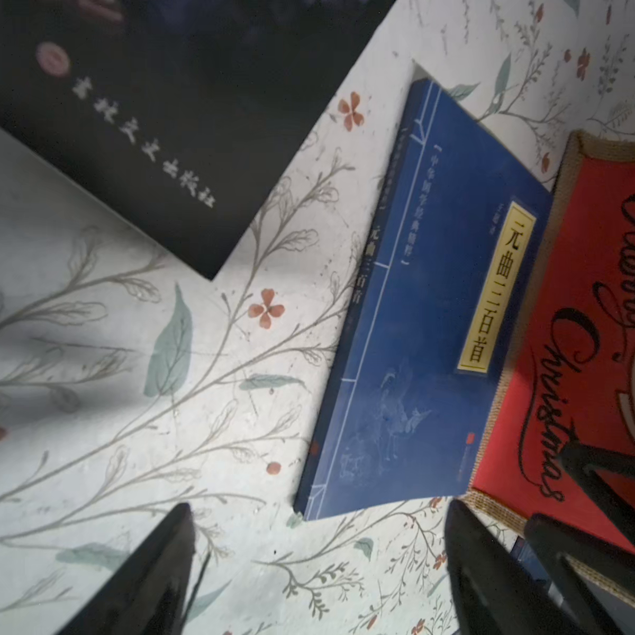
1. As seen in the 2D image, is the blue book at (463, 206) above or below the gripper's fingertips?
In the 2D image, the blue book at (463, 206) is above the gripper's fingertips.
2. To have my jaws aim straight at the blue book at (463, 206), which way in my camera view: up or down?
Camera frame says up.
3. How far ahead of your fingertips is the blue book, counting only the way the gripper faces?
Roughly 11.4 centimetres ahead of the tips.
